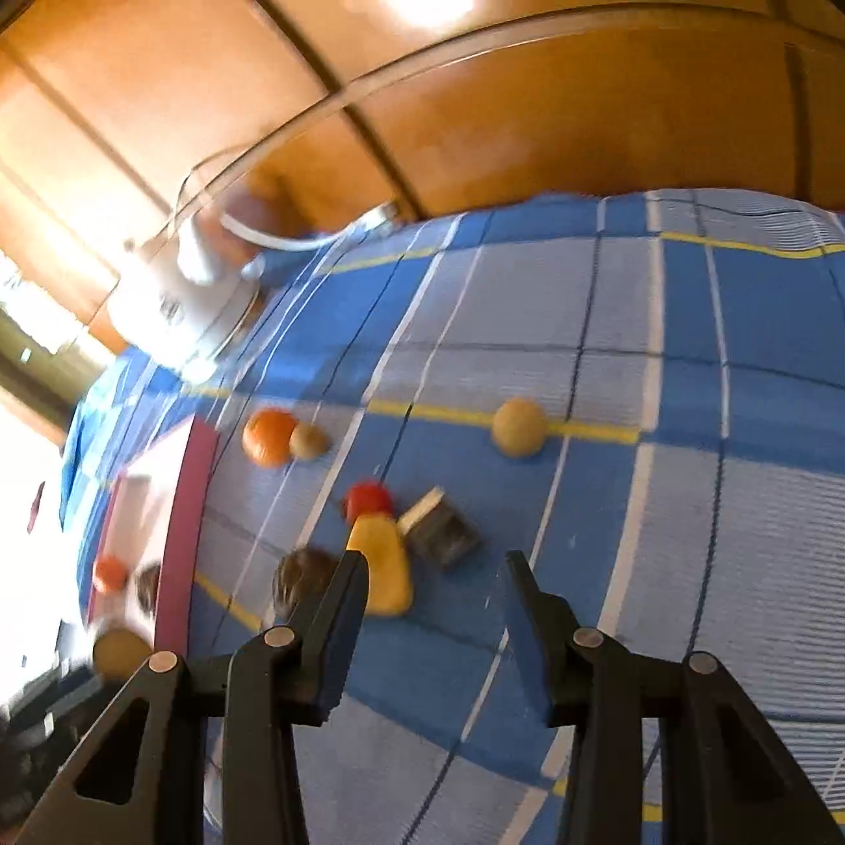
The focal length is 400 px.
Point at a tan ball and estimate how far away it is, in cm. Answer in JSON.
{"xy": [518, 424], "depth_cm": 18.2}
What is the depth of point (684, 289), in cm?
18.7
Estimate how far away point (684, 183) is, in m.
0.228
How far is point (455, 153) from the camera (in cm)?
29.1
